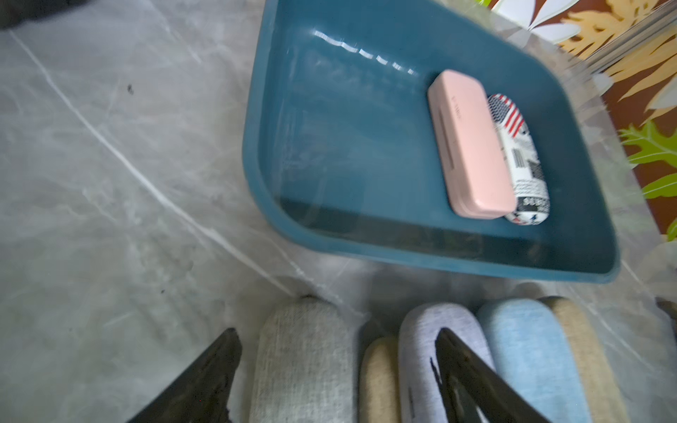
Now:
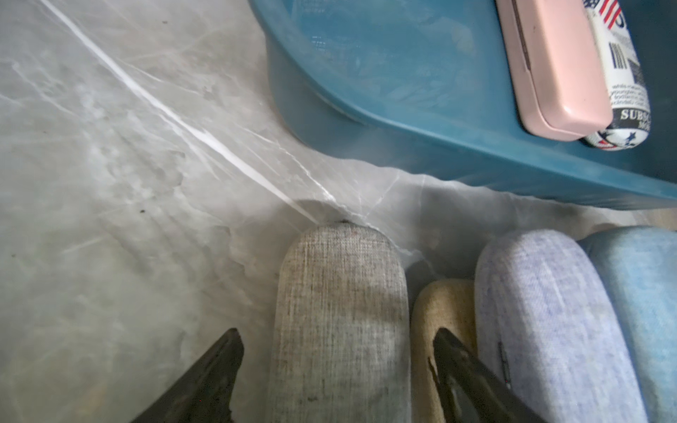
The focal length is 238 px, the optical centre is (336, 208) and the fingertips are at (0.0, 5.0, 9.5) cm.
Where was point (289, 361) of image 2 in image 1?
[263, 404]
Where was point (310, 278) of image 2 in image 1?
[280, 342]
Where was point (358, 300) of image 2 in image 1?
[313, 358]
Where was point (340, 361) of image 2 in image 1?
[299, 404]
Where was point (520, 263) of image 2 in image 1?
[421, 331]
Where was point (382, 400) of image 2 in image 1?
out of view
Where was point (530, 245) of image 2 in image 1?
[430, 317]
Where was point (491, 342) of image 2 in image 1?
[405, 387]
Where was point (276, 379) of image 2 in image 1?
[254, 418]
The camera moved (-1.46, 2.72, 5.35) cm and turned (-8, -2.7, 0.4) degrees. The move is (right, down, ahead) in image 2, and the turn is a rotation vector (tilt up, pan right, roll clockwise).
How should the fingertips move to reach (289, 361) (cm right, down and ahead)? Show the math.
Same point in image 1: (263, 404)
Lens distortion: small
With the camera's turn undone = (263, 404) rotated by (8, 2.7, -0.4) degrees = (282, 352)
Parallax in y = 352 - 361 = -9 px, too small to triangulate
Depth by eye ≈ 8.8 cm
Right of the camera ≈ -1.7 cm
Down from the camera ≈ 5.3 cm
From the fingertips = (right, down, depth) - fingertips = (-1.7, 5.3, 8.8) - (0.0, 5.0, 9.5) = (-1.7, 0.3, -0.7) cm
If I closed now, would that point be between the fingertips? yes
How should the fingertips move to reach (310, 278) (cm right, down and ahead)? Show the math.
Same point in image 1: (280, 342)
Lens distortion: small, but non-square pixels can throw off triangulation
Depth by eye ≈ 9.6 cm
Right of the camera ≈ -1.0 cm
Down from the camera ≈ 2.6 cm
From the fingertips = (right, down, depth) - fingertips = (-1.0, 2.6, 9.6) - (0.0, 5.0, 9.5) = (-1.0, -2.4, 0.1) cm
If I closed now, would that point be between the fingertips? no
